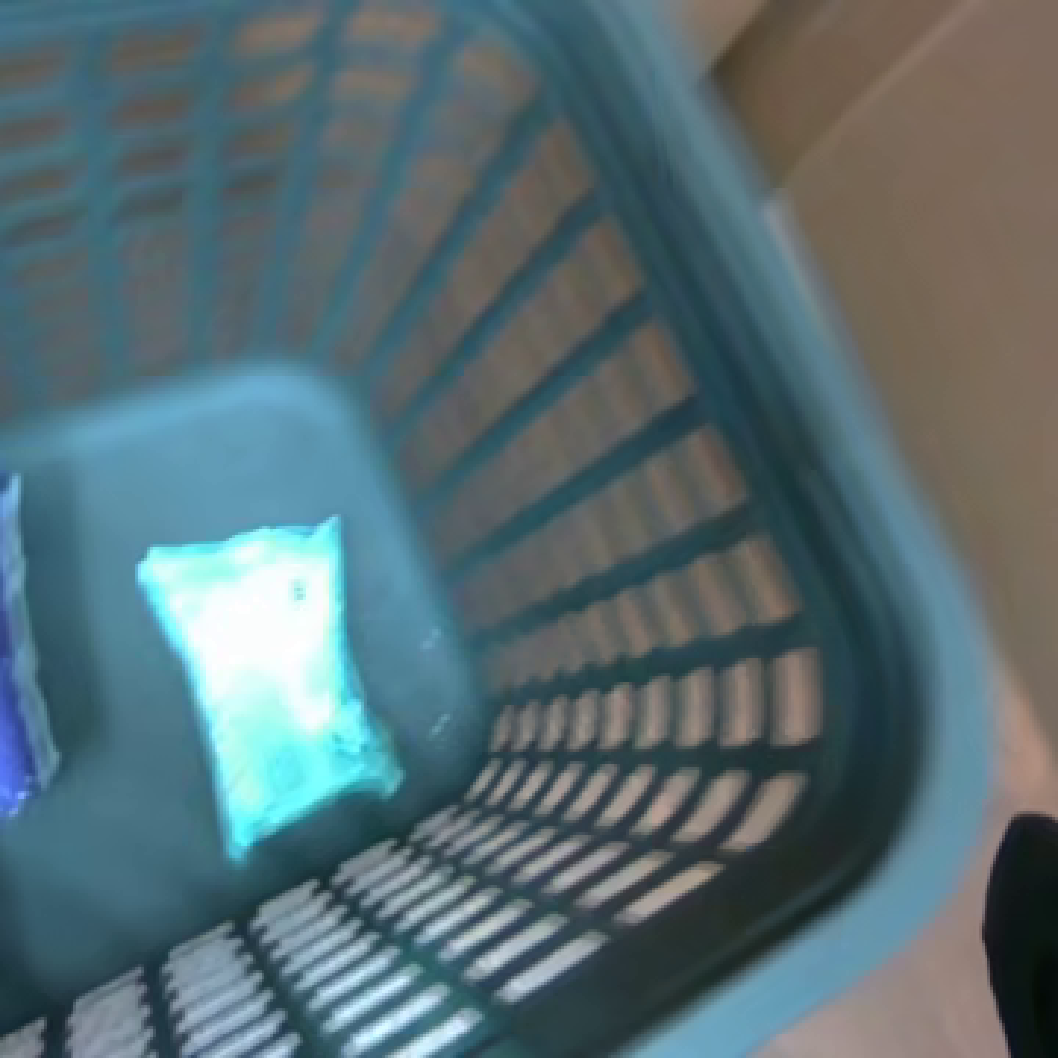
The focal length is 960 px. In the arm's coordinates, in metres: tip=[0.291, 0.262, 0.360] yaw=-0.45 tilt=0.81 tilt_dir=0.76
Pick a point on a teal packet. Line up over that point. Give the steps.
Teal packet: pixel (245, 592)
Where the gripper would land: (188, 825)
Offset right in the image ≈ 0.016 m
Offset up in the image ≈ 0.099 m
Image right, in the arm's axes = (cos(yaw), sin(yaw)) = (cos(-0.45), sin(-0.45)) = (0.900, -0.435)
Image up, in the arm's axes = (-sin(yaw), cos(yaw)) = (0.435, 0.900)
Move = offset right × image right + offset up × image up = 0.016 × (0.900, -0.435) + 0.099 × (0.435, 0.900) = (0.057, 0.082) m
Target = tip + move = (0.291, 0.262) + (0.057, 0.082) = (0.348, 0.344) m
Distance to move = √(0.057² + 0.082²) = 0.100 m
Lined up before the move (within 0.02 m)? 0.100 ≥ 0.02, so no
